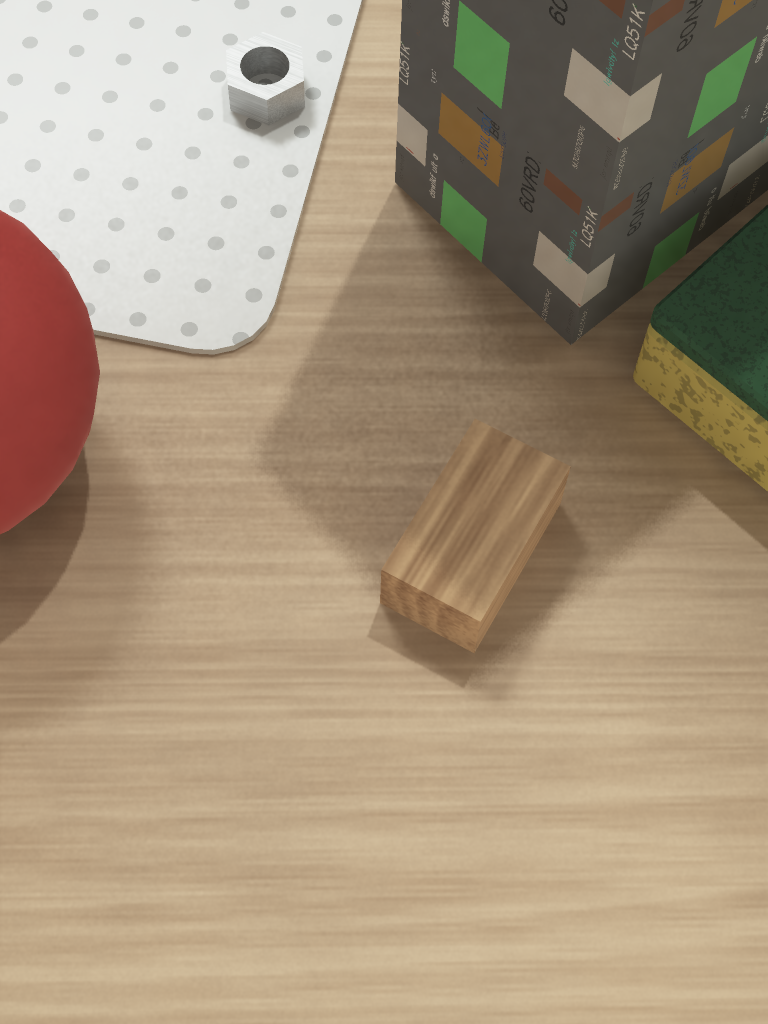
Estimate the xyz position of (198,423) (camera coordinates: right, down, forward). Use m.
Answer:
(-0.043, -0.021, 0.370)

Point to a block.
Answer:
(473,535)

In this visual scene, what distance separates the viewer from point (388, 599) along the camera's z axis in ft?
1.14

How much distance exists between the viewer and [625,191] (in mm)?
332

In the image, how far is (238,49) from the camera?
40.2 cm

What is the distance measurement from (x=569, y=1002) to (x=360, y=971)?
0.04 metres

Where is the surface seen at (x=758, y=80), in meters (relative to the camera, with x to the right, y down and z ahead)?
(0.081, -0.093, 0.340)

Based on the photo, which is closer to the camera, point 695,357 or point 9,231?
point 9,231

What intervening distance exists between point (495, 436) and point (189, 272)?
0.299ft

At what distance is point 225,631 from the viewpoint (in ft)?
1.14

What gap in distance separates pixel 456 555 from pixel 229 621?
2.10 inches

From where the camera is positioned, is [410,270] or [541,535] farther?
[410,270]

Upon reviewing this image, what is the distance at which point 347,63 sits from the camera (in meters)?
0.42

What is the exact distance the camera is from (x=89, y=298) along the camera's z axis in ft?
1.25

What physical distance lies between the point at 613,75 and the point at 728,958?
176mm

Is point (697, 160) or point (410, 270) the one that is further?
point (410, 270)

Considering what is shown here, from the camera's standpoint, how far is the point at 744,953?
1.048 ft

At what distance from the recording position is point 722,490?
1.196ft
